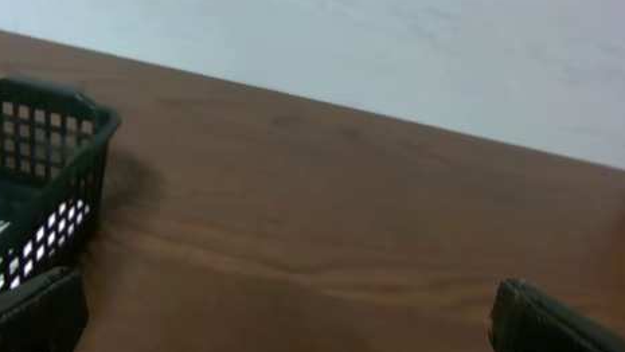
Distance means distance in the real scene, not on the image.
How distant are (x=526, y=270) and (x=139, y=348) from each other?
339 millimetres

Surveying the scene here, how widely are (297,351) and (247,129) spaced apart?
28.4 cm

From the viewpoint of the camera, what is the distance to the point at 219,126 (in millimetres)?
494

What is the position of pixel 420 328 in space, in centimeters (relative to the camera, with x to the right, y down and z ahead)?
(7.7, 11.0, 32.9)

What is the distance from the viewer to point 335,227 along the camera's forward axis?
39.9cm

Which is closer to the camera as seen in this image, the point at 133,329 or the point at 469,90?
the point at 133,329

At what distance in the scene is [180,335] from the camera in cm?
27.3

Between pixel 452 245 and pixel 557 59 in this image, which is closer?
pixel 452 245

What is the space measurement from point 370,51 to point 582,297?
35.5 centimetres

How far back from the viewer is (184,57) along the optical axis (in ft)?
1.87

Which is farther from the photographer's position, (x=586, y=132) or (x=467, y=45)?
(x=586, y=132)

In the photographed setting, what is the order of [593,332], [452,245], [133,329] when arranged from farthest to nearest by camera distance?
[452,245], [133,329], [593,332]

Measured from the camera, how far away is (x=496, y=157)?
604mm

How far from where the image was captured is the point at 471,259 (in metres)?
0.41

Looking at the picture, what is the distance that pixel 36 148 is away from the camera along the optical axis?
0.32 m

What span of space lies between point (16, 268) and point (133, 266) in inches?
3.84

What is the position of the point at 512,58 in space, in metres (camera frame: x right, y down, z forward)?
(0.261, -0.155, 0.577)

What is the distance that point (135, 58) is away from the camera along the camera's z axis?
573 mm

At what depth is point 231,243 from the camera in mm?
348

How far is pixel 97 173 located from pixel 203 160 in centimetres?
14.6

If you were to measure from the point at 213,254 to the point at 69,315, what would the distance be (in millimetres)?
246

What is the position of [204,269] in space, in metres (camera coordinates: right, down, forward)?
(-0.079, 0.068, 0.321)

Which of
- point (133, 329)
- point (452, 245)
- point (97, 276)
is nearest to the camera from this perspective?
point (133, 329)
